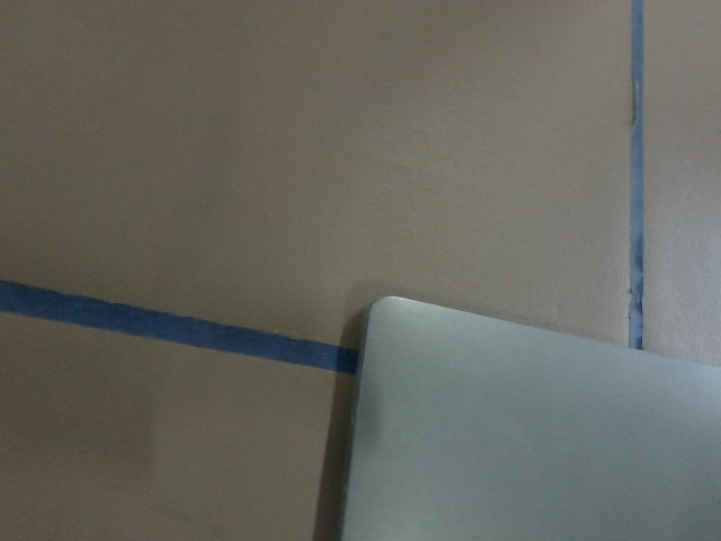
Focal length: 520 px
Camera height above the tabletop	19.9 cm.
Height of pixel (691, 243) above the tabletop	0.0 cm.
